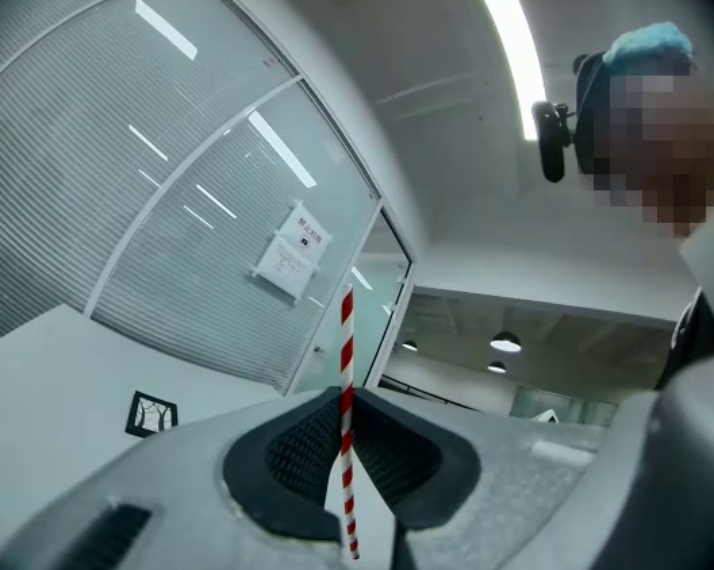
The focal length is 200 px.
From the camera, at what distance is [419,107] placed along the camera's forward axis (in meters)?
1.656

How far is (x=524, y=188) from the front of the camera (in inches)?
79.34

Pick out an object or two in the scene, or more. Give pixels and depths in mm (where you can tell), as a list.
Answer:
- printed notice (291,249): 1077 mm
- long strip light (511,31)

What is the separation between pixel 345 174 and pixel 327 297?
876 mm

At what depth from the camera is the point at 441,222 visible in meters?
2.693

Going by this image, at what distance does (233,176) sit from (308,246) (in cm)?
55.0

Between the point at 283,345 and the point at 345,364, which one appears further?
the point at 283,345

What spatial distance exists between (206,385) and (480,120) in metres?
3.012

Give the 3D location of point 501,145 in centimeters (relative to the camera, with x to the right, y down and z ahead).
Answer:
(159.5, -154.2, 175.8)

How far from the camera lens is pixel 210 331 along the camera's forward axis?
2.603 feet

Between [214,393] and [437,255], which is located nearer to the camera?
[214,393]

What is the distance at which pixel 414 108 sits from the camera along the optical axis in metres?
1.682

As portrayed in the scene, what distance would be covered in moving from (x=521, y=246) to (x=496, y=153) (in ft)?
3.580

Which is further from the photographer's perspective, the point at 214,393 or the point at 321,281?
the point at 321,281

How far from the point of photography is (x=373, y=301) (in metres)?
1.908

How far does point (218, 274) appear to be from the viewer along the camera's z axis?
806mm

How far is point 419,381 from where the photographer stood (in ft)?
19.048

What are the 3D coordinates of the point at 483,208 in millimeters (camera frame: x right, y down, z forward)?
(1696, -1027, 2439)
